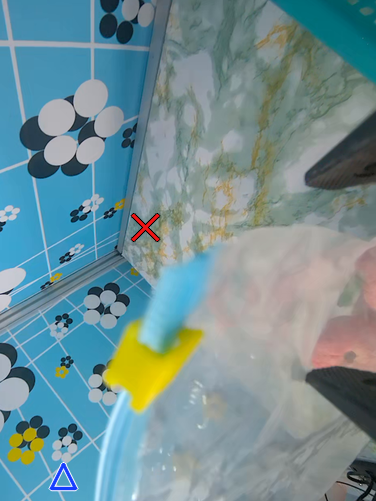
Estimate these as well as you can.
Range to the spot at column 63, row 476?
54.5 centimetres
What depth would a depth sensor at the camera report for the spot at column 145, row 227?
64.4 centimetres
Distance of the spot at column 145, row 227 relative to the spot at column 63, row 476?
61.4 centimetres
